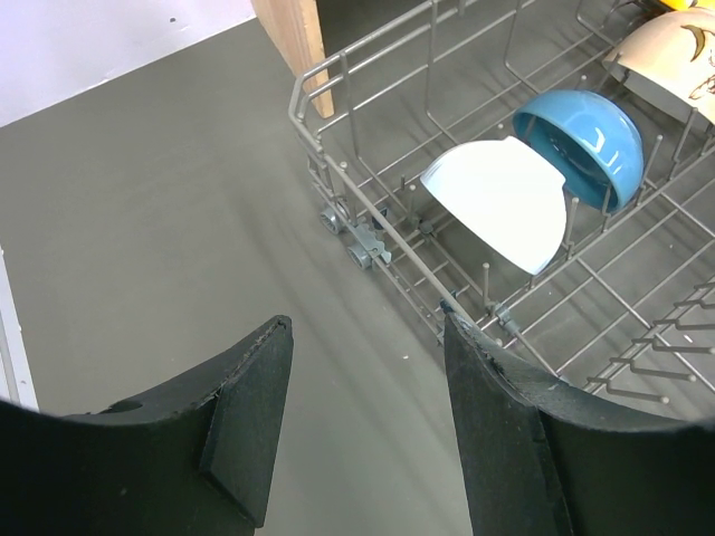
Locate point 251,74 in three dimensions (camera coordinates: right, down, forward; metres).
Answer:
(-0.136, -0.237, 0.529)

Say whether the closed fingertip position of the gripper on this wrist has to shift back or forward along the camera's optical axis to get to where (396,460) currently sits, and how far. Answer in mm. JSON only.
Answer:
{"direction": "forward", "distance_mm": 211}

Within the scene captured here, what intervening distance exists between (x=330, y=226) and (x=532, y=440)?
384mm

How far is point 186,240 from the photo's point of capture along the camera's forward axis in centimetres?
44.9

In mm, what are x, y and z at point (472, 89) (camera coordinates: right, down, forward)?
(125, -206, 499)

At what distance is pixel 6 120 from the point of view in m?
0.524

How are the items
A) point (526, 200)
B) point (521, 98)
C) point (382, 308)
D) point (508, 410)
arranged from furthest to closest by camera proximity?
point (521, 98), point (382, 308), point (526, 200), point (508, 410)

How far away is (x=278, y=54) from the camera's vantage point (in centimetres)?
53.8

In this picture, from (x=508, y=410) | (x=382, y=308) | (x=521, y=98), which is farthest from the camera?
(x=521, y=98)

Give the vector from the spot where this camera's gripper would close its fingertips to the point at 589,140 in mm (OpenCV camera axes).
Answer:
(160, -111, 159)

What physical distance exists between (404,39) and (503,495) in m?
0.369

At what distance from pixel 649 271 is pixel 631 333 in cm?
6.4

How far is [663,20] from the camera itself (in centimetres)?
35.0

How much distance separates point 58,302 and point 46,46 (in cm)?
29.1

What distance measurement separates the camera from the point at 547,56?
511mm

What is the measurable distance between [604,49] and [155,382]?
1.991ft

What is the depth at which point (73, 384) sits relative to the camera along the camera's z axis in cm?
40.2

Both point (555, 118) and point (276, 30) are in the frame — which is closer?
point (555, 118)

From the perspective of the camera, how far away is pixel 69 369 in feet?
1.336

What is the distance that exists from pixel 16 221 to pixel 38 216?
2.5cm

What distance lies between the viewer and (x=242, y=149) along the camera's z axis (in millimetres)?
488

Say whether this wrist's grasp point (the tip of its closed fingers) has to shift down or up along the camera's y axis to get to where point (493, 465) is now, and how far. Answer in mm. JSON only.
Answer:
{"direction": "down", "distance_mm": 21}

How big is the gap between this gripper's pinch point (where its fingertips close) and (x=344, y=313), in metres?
0.263

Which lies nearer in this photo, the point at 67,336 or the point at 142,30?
the point at 67,336

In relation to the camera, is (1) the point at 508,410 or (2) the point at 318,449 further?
(2) the point at 318,449

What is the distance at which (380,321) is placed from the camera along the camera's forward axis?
0.405 m

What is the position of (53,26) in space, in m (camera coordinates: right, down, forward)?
(-0.338, -0.265, 0.471)
